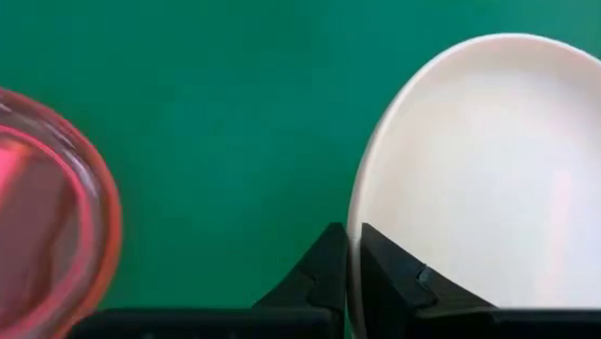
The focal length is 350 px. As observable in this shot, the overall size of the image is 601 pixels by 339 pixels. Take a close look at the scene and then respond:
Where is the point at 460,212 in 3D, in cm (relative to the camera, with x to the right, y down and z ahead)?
(6.6, 1.8, 14.1)

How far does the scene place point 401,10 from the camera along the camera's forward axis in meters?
0.31

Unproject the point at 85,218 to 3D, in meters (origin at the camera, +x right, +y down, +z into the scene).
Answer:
(-0.125, 0.028, 0.205)

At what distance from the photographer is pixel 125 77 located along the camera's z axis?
23.0 centimetres

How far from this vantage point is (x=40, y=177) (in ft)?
0.67

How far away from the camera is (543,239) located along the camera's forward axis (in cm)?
15.0

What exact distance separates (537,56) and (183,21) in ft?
0.71

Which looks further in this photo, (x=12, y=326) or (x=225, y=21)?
(x=225, y=21)

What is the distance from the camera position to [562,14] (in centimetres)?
37.5

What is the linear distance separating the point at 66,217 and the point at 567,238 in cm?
26.0

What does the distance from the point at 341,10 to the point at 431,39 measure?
8.9 centimetres

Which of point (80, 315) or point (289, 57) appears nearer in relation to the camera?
point (80, 315)

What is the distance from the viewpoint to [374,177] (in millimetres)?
119

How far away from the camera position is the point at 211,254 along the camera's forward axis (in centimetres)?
22.4

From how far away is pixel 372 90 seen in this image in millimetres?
284

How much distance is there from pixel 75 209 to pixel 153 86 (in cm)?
9.0

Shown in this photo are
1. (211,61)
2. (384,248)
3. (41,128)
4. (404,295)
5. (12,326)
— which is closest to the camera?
(404,295)

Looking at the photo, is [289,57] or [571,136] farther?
[289,57]

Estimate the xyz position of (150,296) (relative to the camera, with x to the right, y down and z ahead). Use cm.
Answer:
(-9.0, 7.6, 20.9)

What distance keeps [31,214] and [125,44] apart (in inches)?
4.66

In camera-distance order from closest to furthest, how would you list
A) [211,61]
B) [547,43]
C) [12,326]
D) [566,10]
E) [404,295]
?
1. [404,295]
2. [547,43]
3. [12,326]
4. [211,61]
5. [566,10]

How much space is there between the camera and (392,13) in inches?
12.00

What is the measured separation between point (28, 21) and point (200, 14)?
103mm
